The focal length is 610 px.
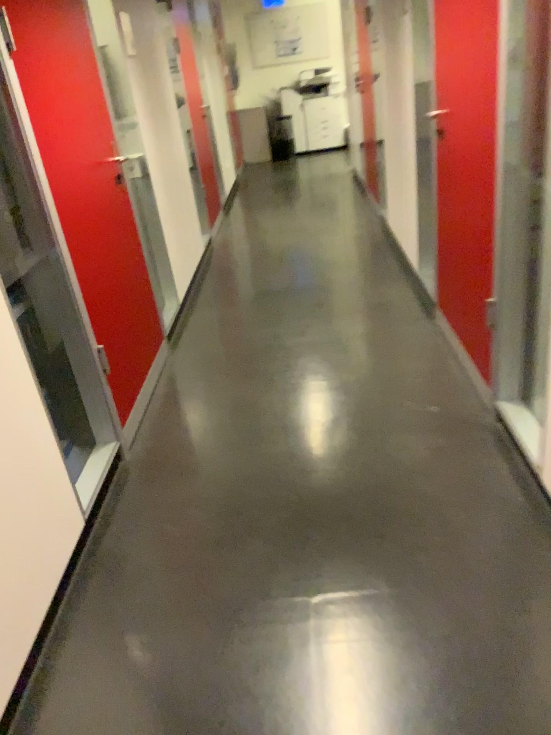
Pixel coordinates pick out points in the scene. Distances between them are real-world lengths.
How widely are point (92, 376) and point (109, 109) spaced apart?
125cm

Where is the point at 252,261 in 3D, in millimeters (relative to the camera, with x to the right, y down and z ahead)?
(-167, -757, 4664)

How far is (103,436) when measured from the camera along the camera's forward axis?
7.79ft

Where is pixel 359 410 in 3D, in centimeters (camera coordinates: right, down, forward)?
(36, 22, 258)

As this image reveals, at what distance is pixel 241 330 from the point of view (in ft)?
11.6

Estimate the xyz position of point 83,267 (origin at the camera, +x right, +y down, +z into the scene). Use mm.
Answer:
(-691, -335, 2191)

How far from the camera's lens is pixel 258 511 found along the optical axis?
2094 mm

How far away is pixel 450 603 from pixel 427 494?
460mm

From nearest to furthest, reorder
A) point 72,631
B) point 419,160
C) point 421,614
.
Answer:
point 421,614
point 72,631
point 419,160

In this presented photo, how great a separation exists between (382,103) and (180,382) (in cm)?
292

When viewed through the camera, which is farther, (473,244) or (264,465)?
(473,244)

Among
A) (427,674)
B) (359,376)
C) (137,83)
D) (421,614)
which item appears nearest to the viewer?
(427,674)

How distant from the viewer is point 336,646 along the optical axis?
1.57 m

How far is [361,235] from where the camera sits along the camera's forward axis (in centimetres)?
493

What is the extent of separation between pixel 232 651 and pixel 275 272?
121 inches

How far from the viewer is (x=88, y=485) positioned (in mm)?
2098

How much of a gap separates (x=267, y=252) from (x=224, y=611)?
11.4 ft

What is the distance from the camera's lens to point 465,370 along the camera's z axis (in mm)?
2746

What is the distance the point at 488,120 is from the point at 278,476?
4.82 feet

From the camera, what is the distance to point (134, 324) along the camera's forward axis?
2.72 metres

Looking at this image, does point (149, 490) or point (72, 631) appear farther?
point (149, 490)

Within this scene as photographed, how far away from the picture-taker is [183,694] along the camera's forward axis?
1.51 metres

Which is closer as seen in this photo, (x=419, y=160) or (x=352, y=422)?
(x=352, y=422)
